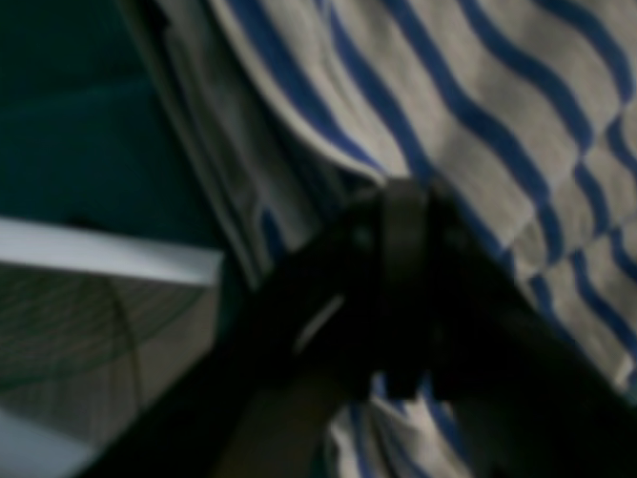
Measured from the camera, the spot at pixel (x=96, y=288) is 14.1 centimeters away.
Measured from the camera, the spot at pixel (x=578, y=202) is 15.5 centimeters away.
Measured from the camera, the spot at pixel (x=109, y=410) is 15.4 centimeters away.
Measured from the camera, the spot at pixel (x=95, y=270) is 11.9 centimeters away.
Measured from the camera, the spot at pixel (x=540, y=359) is 6.5 centimeters away.
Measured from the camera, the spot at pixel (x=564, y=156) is 14.0 centimeters away.
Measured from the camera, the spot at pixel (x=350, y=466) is 14.9 centimeters away.
